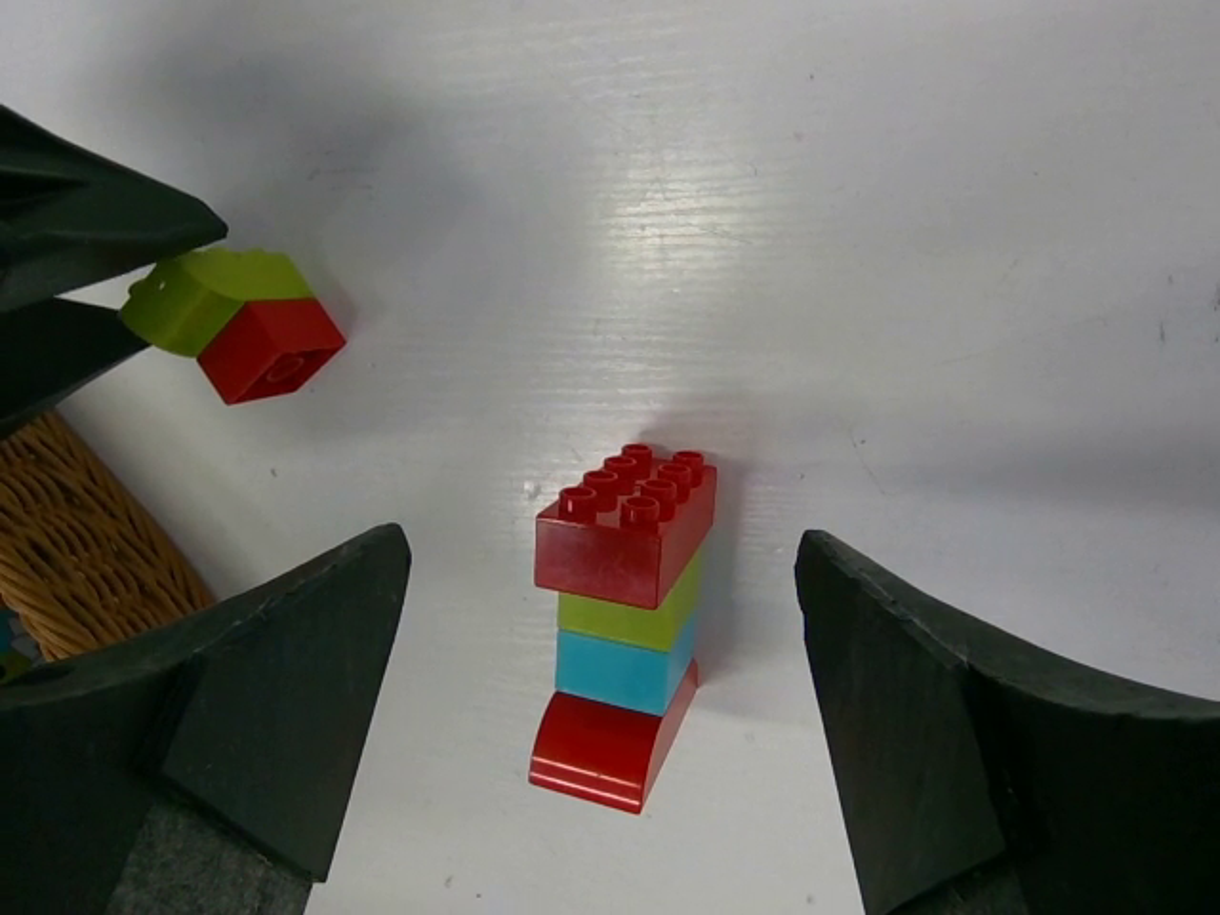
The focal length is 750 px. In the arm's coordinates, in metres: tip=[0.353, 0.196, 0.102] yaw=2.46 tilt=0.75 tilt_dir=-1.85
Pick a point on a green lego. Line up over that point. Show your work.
Green lego: at (193, 294)
Spot straight below the gripper: (651, 504)
Gap right in the image: about -0.145 m
Gap up in the image: about 0.051 m
Image right, in the arm's axes = (cos(yaw), sin(yaw)) = (cos(2.46), sin(2.46)) = (-0.777, 0.630)
Image up, in the arm's axes = (-sin(yaw), cos(yaw)) = (-0.630, -0.777)
Move = gap right * image right + gap up * image up = -0.145 * (-0.777, 0.630) + 0.051 * (-0.630, -0.777) = (0.081, -0.131) m
New position = tip + move = (0.353, 0.196) + (0.081, -0.131) = (0.434, 0.065) m
Length of the move = sqrt(0.081^2 + (-0.131)^2) = 0.154 m
Lined up already (within 0.02 m)? 0.154 >= 0.02, so no
